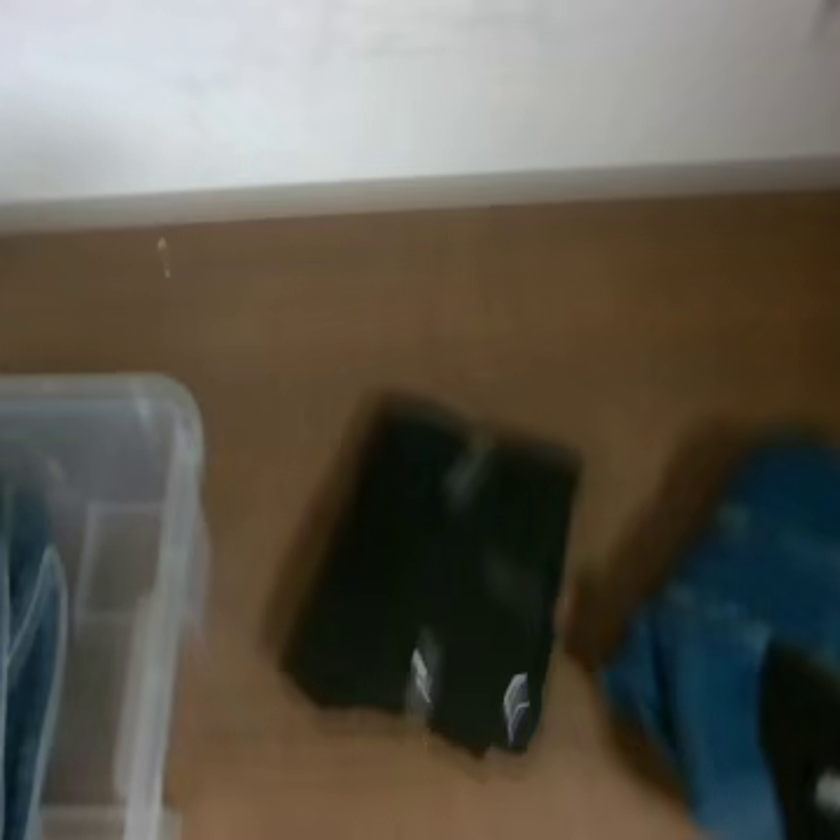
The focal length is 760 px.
Input: Estimate the left/right move needed to align the gripper with the blue cloth @ (831, 563). A rough figure will do. Write numbers in words.
Output: right: ten inches
Input: How far ahead along the tool axis is the blue cloth @ (831, 563) from the TCP? A rough figure will do. Write numbers in words.
Output: ten inches
